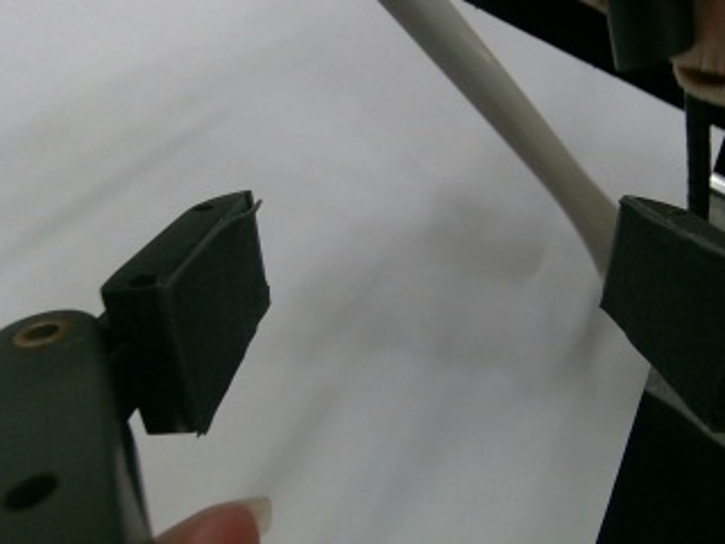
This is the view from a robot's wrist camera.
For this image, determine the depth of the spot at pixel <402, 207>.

29.9 centimetres

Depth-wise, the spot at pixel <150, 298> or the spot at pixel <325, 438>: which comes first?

the spot at pixel <150, 298>

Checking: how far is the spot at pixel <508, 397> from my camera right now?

23.7 centimetres

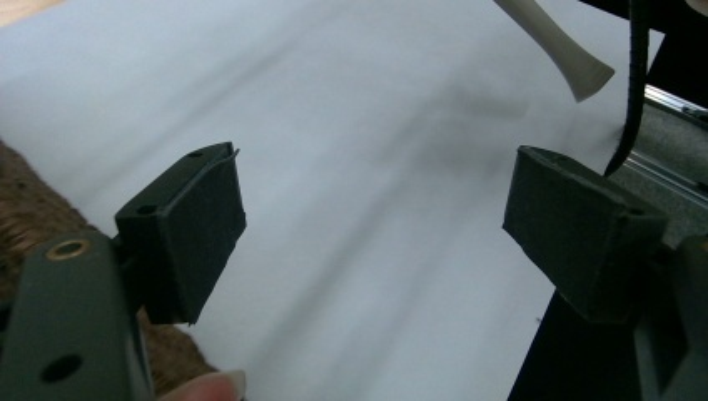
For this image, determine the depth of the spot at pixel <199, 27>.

34.9 centimetres

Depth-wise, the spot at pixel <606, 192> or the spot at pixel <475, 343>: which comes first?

the spot at pixel <606, 192>

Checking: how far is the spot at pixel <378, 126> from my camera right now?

30.4 centimetres

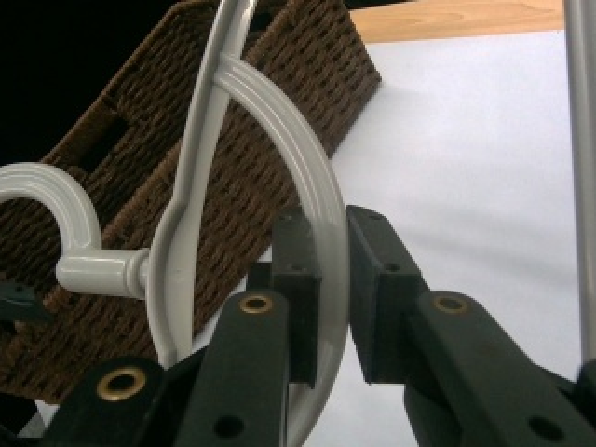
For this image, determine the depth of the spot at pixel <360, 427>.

23.0 centimetres

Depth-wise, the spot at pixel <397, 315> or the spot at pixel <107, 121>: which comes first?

the spot at pixel <397, 315>

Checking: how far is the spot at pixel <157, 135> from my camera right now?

49.4 centimetres

